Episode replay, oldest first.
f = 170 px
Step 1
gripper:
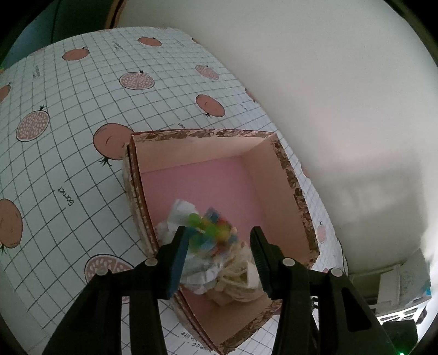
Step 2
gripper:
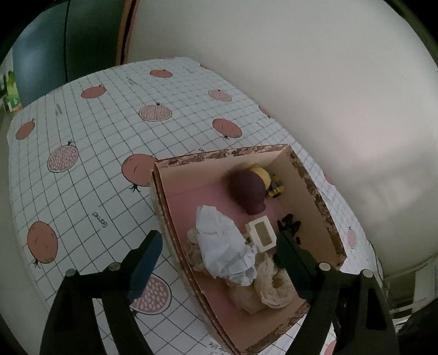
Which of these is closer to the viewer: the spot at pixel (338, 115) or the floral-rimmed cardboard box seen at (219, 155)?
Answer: The floral-rimmed cardboard box seen at (219, 155)
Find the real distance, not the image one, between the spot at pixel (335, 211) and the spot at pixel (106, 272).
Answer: 19.9 inches
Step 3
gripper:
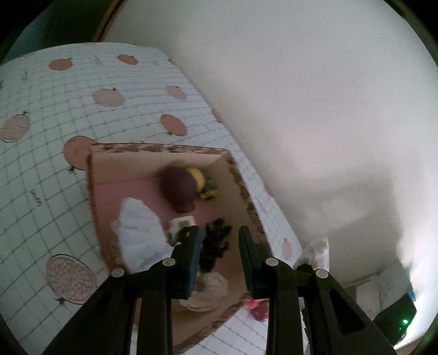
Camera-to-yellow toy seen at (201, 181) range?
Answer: 11.1 inches
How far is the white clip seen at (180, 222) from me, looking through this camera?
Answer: 9.8 inches
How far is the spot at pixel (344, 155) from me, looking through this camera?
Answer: 16.1 inches
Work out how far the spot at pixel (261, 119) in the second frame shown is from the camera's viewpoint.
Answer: 17.5 inches
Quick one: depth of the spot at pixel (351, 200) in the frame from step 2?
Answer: 18.3 inches
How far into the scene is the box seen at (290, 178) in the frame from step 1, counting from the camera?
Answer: 10.2 inches
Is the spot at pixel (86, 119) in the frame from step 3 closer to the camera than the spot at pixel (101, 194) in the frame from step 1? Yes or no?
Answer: No
